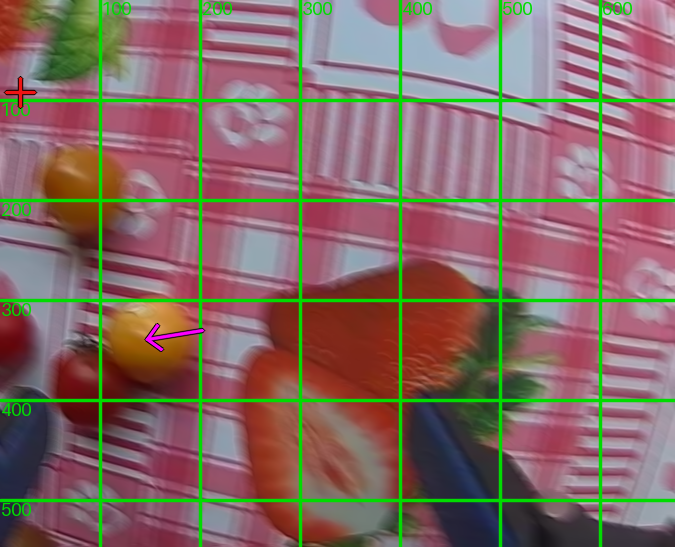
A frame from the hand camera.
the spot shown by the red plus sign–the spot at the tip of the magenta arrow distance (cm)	8.7
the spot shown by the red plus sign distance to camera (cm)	13.4
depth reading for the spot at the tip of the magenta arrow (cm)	12.2
